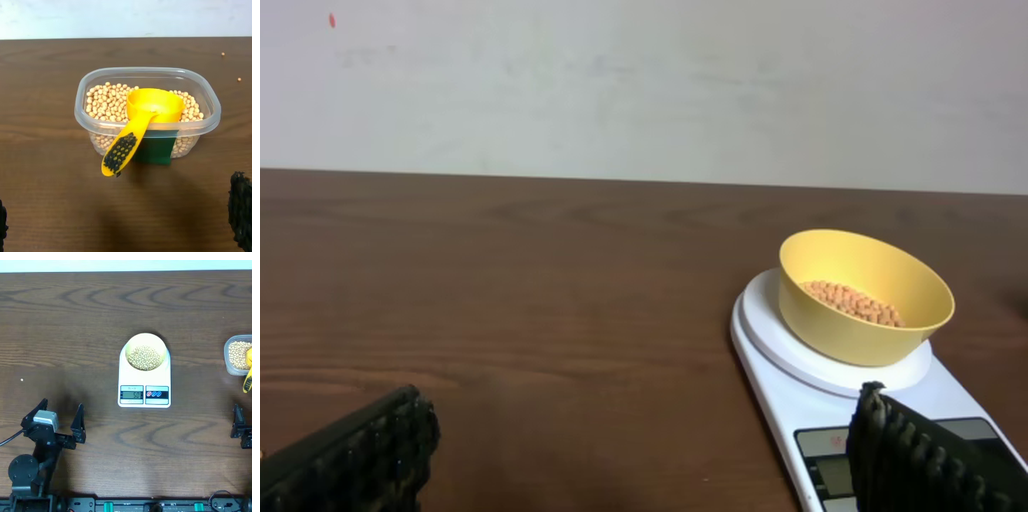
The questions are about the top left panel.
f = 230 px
Distance from the claw tips to the scoop near (142, 122) is estimated at 5 inches.
